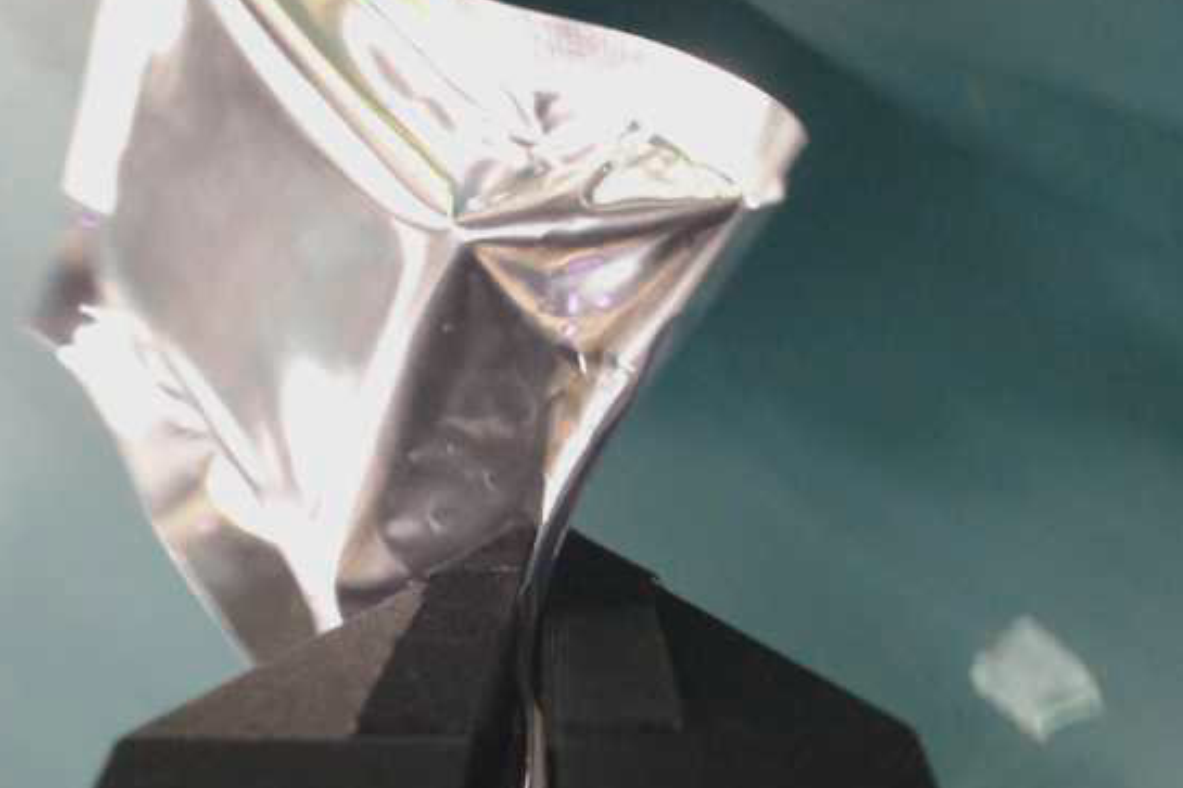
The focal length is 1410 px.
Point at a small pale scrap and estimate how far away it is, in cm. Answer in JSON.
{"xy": [1036, 678], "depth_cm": 18.4}
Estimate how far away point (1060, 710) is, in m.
0.183
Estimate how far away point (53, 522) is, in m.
0.270
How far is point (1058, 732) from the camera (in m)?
0.184
